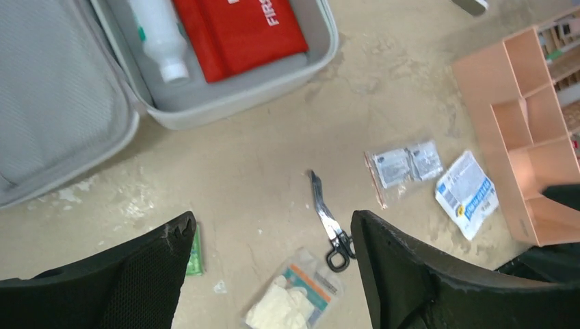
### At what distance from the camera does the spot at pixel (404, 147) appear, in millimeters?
445 mm.

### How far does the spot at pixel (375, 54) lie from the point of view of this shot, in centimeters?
43.4 cm.

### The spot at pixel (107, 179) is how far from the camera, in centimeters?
33.4 cm.

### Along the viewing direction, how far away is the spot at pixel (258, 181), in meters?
0.383 m.

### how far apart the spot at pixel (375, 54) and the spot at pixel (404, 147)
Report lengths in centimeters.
14.5 cm.

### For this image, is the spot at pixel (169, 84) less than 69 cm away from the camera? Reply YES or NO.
YES.

